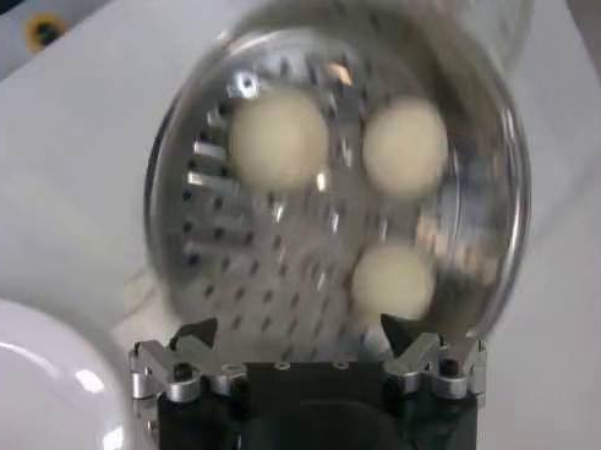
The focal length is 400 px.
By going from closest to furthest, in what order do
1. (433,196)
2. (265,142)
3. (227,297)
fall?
(265,142) → (227,297) → (433,196)

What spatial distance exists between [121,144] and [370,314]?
0.303 m

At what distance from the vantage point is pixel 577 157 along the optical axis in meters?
0.678

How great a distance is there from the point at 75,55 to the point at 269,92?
236 millimetres

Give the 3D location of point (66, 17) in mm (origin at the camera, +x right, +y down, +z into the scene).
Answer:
(-473, -419, 795)

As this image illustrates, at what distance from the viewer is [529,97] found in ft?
2.058

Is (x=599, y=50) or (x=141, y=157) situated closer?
(x=141, y=157)

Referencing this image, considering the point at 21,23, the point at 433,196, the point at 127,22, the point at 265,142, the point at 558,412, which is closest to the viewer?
the point at 265,142

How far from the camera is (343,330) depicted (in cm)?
35.9

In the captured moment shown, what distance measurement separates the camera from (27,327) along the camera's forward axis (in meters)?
0.377

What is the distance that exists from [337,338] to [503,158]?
204 millimetres

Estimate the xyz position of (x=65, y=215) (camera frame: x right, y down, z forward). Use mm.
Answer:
(-239, -9, 398)

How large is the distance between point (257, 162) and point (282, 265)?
9.2 centimetres

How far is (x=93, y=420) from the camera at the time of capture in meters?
0.408

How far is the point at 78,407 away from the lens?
40.4 cm

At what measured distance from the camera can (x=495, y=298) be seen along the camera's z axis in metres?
0.333

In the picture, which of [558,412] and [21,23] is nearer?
[558,412]

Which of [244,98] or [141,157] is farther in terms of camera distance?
[141,157]

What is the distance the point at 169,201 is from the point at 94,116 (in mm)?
190

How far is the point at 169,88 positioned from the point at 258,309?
0.262 metres

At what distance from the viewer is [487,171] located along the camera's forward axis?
0.343 metres

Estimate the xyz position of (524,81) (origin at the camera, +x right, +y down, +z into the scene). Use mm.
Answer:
(337, -216, 622)

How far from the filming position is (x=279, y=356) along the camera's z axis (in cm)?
33.5
